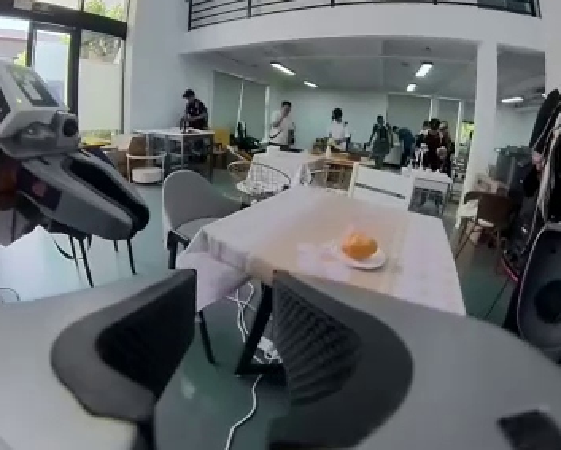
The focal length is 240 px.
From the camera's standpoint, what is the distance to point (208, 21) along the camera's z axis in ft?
10.179

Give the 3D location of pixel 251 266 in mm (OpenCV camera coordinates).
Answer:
(-68, 103, 603)

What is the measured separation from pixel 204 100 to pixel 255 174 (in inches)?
130.84

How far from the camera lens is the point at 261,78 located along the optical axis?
5.029m

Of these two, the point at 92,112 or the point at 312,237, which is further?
the point at 92,112

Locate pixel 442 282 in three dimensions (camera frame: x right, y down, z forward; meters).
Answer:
(0.408, 0.160, 0.587)

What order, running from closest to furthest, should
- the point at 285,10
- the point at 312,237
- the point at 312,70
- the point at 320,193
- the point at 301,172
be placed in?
the point at 312,237 → the point at 320,193 → the point at 301,172 → the point at 285,10 → the point at 312,70

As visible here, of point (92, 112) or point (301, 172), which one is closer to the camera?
point (301, 172)

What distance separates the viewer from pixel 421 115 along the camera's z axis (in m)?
5.063

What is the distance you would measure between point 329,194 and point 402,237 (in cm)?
42.7

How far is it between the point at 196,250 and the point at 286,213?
1.210 feet

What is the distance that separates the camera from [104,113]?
2.954 meters

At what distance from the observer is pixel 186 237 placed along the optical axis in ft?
2.872

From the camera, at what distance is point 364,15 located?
228.8 cm

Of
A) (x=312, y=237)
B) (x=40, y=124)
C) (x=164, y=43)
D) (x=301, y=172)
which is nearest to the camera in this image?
(x=40, y=124)

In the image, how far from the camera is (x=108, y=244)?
161.0cm

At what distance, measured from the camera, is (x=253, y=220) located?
0.801 m

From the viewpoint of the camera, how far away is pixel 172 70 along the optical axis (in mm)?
3476

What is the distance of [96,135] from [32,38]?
5.961 feet

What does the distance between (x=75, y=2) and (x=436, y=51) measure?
5606mm

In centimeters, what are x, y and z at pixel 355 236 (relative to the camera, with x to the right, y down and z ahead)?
(19.2, 3.2, 63.6)

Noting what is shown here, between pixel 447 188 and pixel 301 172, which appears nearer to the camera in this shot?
pixel 301 172

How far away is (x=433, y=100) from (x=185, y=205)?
252.77 inches
